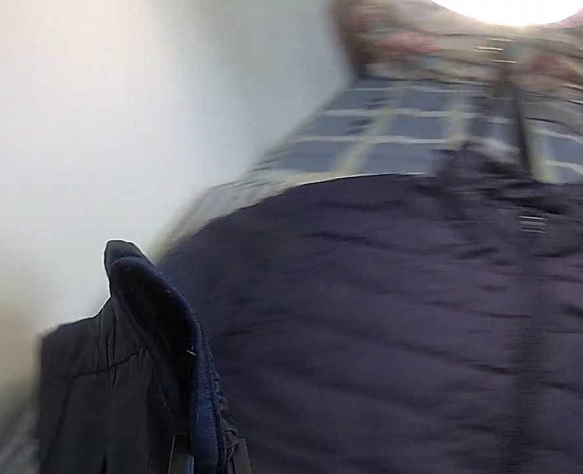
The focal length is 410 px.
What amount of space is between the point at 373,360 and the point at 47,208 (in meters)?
0.283

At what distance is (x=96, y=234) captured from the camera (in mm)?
352

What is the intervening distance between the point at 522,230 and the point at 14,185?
17.61 inches

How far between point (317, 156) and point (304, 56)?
24.9cm

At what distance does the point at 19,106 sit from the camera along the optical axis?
0.267 meters

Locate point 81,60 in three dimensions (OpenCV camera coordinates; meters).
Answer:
(-0.178, -0.176, 0.318)

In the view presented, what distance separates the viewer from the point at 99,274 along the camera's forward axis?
0.356 metres

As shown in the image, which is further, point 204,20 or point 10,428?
point 204,20

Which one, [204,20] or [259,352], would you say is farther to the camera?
[204,20]

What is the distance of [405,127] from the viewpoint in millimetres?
665

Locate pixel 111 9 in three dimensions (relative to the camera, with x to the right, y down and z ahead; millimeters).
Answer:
(-159, -243, 338)

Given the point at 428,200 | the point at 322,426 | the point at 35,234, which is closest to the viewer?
the point at 322,426

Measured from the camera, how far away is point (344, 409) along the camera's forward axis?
221 mm

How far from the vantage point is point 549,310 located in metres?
0.253

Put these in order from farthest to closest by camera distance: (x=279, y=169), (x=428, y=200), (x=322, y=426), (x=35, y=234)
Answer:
(x=279, y=169) > (x=428, y=200) > (x=35, y=234) > (x=322, y=426)

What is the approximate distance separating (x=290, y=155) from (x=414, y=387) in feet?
1.510

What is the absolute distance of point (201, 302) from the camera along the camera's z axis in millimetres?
308

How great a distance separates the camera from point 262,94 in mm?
601

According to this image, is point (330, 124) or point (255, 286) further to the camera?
point (330, 124)

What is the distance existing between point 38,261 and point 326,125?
1.812ft

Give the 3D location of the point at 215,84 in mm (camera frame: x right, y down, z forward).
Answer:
(-87, -201, 497)

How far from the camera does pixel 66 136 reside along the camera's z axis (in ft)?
1.027

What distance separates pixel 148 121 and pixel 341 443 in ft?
1.168
